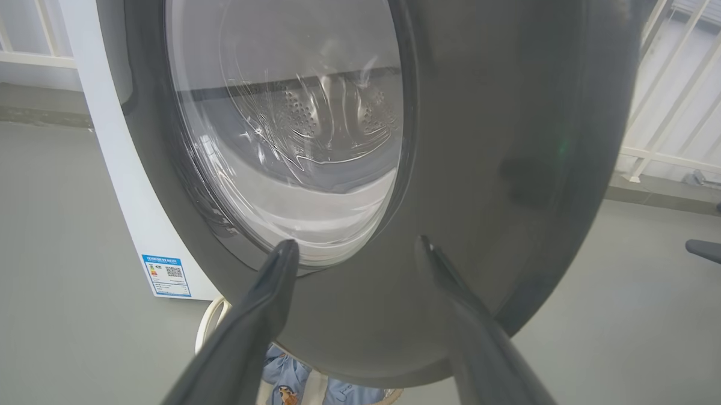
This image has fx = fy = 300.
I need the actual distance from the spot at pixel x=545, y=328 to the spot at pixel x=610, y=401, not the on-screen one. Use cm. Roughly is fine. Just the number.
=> 16
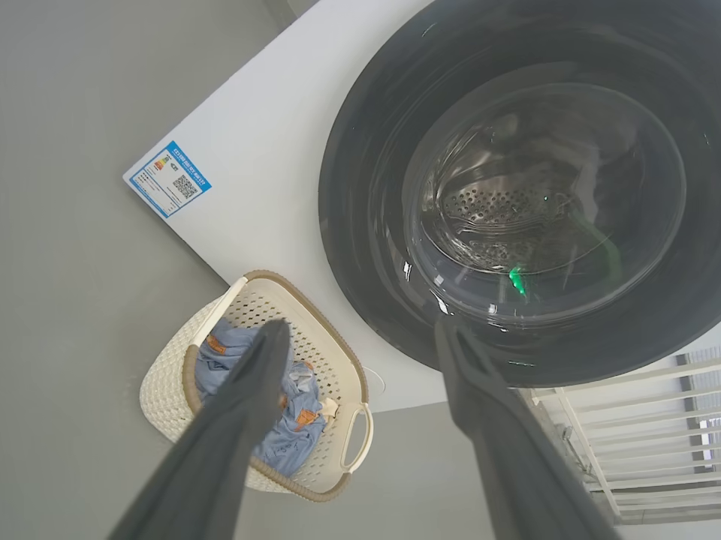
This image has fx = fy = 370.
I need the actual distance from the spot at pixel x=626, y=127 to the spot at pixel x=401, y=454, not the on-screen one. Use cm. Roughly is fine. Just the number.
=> 79
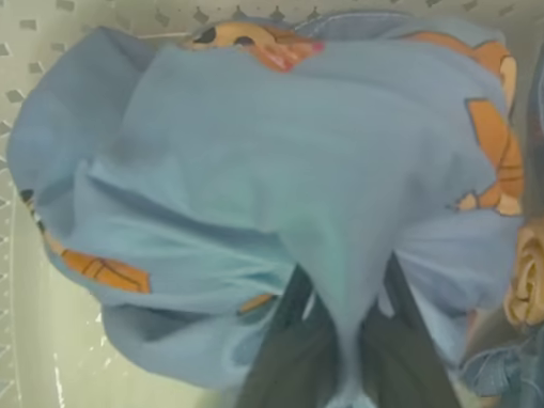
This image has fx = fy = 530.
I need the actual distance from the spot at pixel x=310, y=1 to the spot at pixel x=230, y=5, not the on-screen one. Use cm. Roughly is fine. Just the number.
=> 2
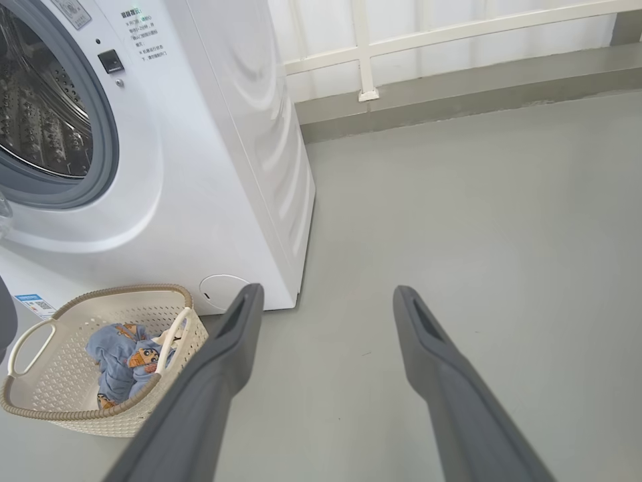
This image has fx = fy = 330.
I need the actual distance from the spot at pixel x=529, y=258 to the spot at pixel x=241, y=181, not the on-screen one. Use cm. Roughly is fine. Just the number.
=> 51
